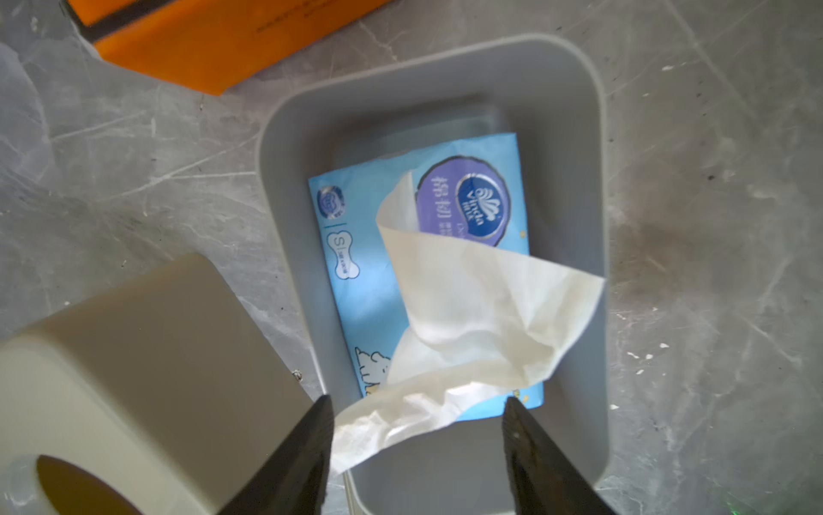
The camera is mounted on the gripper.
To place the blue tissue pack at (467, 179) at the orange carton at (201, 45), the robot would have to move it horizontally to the left in the image.
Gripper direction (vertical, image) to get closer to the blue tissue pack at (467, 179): up.
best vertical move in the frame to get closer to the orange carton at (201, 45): up
